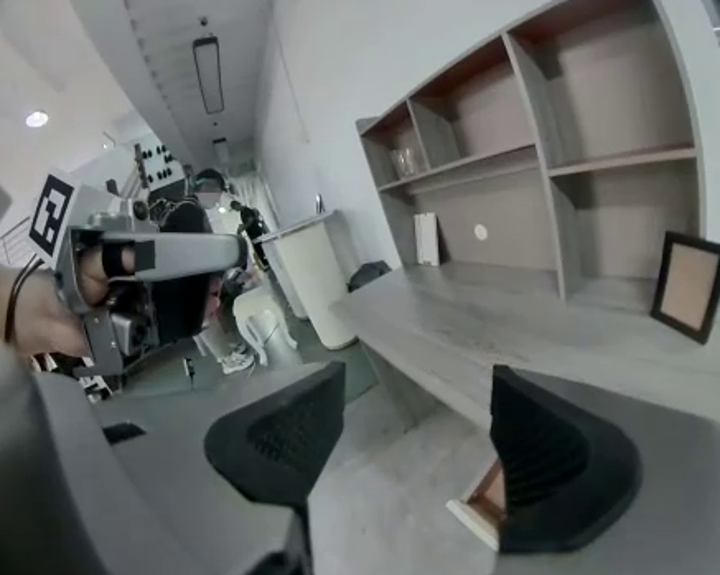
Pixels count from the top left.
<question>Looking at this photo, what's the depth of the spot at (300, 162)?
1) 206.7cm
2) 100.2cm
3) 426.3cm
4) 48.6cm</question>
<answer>1) 206.7cm</answer>
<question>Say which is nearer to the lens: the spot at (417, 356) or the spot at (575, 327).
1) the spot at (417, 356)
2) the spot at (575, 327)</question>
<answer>2) the spot at (575, 327)</answer>
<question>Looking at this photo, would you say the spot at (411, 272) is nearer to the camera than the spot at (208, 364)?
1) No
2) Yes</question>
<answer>2) Yes</answer>
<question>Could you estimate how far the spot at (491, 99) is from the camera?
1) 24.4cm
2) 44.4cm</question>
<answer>2) 44.4cm</answer>
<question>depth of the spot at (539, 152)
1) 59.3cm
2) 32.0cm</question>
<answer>2) 32.0cm</answer>
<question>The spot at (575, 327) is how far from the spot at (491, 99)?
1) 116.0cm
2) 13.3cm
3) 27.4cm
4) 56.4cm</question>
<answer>4) 56.4cm</answer>
